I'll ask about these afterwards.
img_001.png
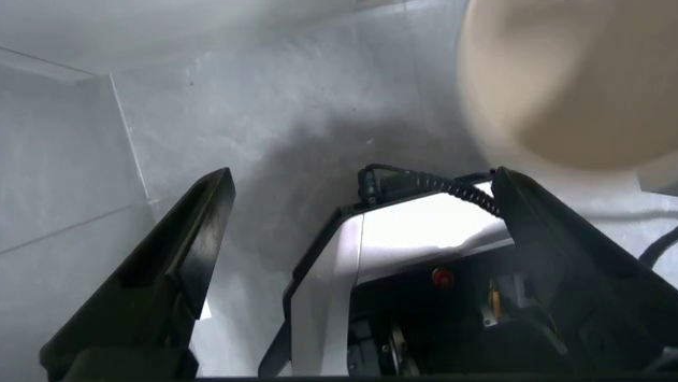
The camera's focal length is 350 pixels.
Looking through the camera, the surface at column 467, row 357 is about 0.511 m away.
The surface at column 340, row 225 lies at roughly 0.463 m from the camera.
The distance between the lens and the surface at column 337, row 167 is 0.691 m.
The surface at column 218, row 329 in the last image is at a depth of 0.756 m.
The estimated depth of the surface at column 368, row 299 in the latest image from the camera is 0.491 m.
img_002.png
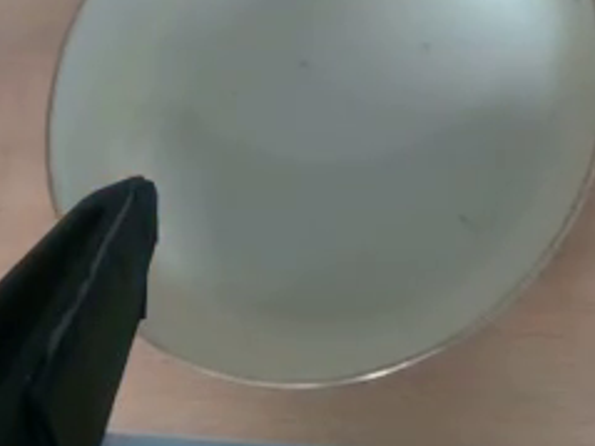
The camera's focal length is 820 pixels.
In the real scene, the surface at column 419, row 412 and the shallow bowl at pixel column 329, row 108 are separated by 0.093 m, point to point.
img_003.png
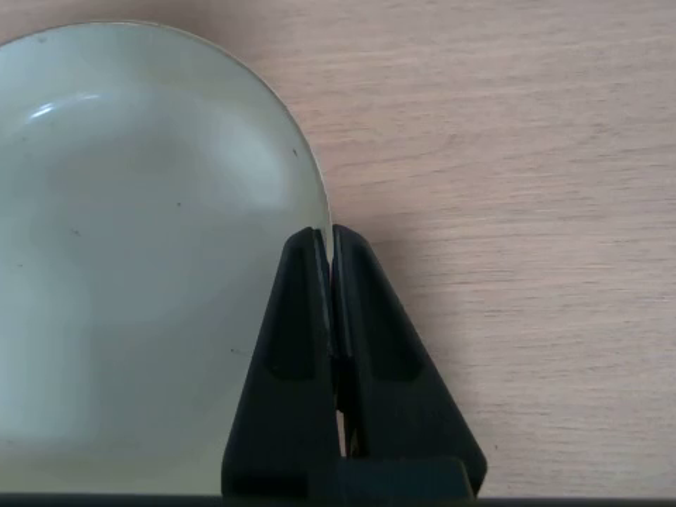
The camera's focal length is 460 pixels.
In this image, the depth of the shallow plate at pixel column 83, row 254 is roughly 0.154 m.
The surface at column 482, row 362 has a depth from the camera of 0.147 m.
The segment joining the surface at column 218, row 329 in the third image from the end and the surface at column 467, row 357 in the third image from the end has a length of 0.520 m.
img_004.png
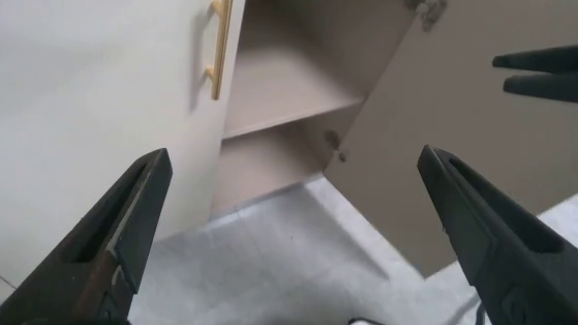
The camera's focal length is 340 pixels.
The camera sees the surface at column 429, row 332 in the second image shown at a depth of 0.212 m.
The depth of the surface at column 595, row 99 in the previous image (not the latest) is 0.173 m.
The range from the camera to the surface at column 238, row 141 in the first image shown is 0.665 m.
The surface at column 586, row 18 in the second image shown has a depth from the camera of 0.201 m.
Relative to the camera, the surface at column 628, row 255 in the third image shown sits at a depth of 0.156 m.
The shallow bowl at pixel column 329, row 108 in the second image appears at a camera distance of 0.245 m.
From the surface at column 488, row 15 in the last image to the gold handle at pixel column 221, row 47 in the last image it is 0.437 m.
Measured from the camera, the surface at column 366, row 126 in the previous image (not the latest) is 0.171 m away.
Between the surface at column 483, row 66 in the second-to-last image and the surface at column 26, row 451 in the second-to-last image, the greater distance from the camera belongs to the surface at column 483, row 66 in the second-to-last image.
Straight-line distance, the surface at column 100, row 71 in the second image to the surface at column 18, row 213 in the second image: 0.056 m.
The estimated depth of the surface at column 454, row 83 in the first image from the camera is 0.671 m.
